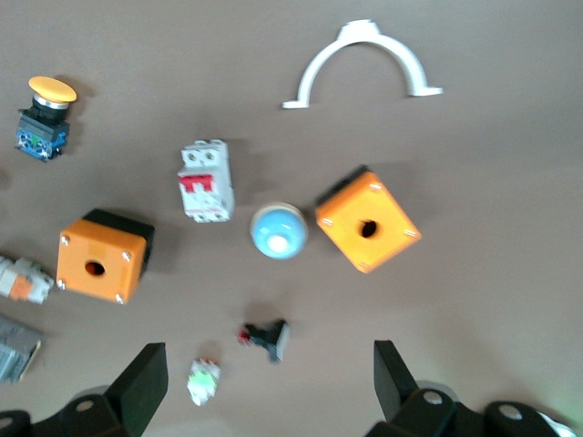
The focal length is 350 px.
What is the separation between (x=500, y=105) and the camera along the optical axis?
0.368m

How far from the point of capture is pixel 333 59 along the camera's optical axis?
0.351 meters

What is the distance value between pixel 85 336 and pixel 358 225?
0.429 m

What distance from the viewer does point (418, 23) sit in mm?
337

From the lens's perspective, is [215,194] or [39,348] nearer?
[215,194]

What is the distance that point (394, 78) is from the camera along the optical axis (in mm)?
358

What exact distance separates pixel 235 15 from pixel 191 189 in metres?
0.172

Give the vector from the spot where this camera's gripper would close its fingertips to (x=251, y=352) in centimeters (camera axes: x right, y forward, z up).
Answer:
(-5.1, 35.2, -13.5)

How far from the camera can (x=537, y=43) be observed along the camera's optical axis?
344mm

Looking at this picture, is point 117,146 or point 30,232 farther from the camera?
point 30,232

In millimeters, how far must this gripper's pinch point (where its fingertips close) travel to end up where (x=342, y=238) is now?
212

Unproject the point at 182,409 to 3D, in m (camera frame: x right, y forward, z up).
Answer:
(-0.181, 0.570, -0.309)

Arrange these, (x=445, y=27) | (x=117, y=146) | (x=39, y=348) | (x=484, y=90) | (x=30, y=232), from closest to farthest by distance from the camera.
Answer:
(x=445, y=27) → (x=484, y=90) → (x=117, y=146) → (x=30, y=232) → (x=39, y=348)

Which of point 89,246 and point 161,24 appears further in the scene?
point 89,246

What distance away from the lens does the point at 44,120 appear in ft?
1.157

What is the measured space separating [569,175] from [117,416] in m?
0.485

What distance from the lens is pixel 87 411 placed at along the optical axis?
0.100 m

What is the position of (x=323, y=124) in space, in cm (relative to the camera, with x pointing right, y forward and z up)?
(3.2, 37.7, 10.2)

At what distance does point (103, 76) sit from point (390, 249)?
1.135 feet

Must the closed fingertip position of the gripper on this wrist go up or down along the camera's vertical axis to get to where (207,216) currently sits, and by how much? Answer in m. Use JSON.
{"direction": "up", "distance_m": 0.064}

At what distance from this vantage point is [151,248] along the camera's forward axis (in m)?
0.440

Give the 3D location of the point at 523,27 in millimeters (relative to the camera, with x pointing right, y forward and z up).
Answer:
(222, 338, 186)

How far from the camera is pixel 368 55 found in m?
0.349

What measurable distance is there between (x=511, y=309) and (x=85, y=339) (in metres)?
0.605

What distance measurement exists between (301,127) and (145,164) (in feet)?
0.595

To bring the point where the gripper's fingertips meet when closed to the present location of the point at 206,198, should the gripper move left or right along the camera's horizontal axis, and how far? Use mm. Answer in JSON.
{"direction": "left", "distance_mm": 75}

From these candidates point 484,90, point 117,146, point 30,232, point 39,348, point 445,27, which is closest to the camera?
point 445,27
